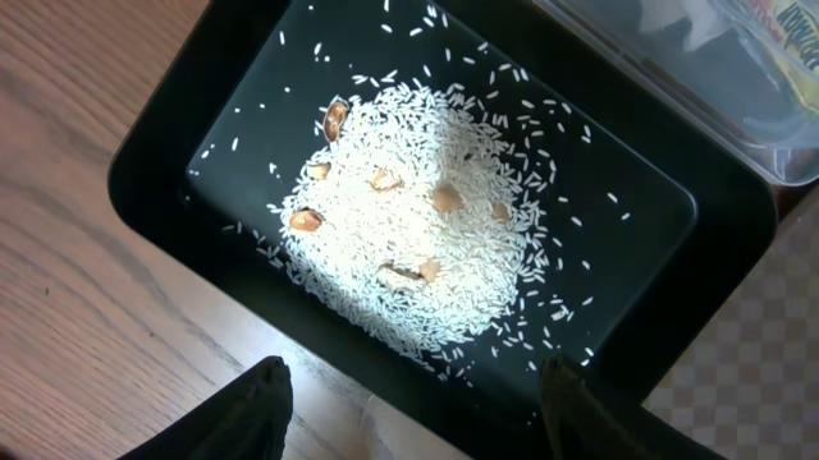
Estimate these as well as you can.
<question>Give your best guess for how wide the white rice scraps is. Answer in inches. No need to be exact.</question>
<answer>5</answer>
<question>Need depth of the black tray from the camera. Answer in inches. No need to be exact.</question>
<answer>9</answer>
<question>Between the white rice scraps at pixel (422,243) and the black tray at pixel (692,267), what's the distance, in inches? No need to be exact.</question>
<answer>6</answer>
